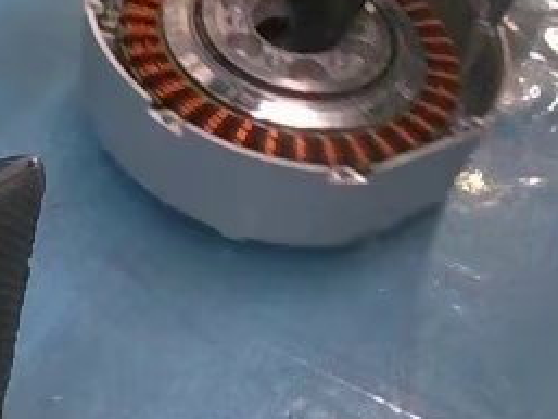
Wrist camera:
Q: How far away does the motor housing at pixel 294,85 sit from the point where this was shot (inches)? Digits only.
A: 6.6
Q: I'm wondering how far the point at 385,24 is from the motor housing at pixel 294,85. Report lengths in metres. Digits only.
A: 0.032
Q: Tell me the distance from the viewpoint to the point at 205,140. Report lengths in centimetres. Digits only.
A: 15.3
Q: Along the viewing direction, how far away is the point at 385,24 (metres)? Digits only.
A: 0.187
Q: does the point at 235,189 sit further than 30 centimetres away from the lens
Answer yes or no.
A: no
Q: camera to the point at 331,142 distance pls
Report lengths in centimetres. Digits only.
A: 16.5
